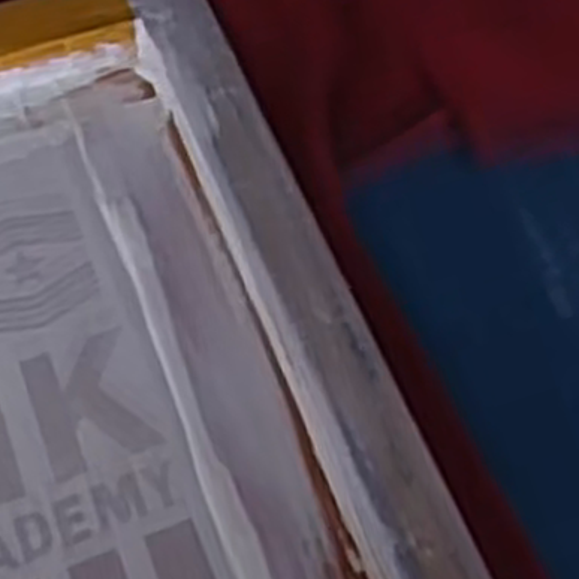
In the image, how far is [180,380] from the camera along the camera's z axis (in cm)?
59.1

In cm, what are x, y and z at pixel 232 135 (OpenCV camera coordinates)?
(-3.1, -8.3, 63.3)

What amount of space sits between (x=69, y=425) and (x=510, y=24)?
1.145 feet

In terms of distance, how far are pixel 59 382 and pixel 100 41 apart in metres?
0.202

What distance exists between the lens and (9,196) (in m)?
0.644

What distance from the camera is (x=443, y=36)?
27.18 inches

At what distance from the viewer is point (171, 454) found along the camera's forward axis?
576mm

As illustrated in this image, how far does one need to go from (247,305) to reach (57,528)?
0.142m

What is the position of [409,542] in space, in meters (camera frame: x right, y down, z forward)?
(0.052, 0.109, 0.529)

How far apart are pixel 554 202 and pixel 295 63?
0.545 ft

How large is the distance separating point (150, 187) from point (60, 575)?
0.210 m

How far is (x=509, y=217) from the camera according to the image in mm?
658

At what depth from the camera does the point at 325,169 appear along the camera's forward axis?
62.6cm

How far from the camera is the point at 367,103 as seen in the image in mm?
668

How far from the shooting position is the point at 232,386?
1.948ft

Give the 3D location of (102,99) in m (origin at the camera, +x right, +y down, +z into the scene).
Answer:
(-0.108, -0.110, 0.681)

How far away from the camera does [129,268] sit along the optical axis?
62.2 centimetres
